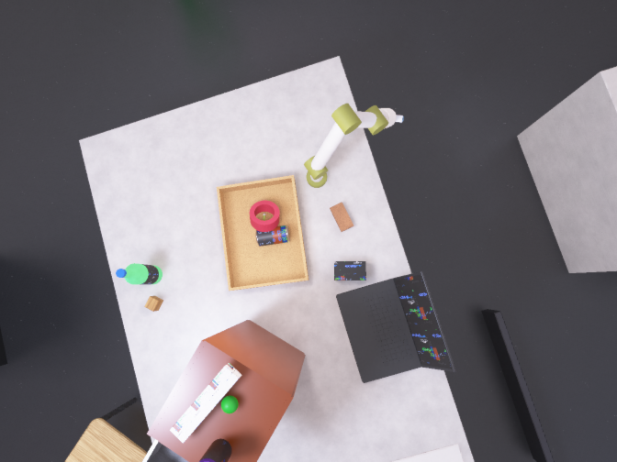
Let me know the depth of the box at (350,270).
I'd estimate 1.72 m.
Let me know the depth of the bottle at (140,274).
I'd estimate 1.61 m.
Let me know the depth of the ball at (229,404).
I'd estimate 1.06 m.
Let me know the depth of the spot at pixel (286,140).
I'd estimate 1.86 m.
Let me know the depth of the spot at pixel (405,131).
I'd estimate 2.81 m.
Let me know the depth of the spot at pixel (229,207).
I'd estimate 1.83 m.
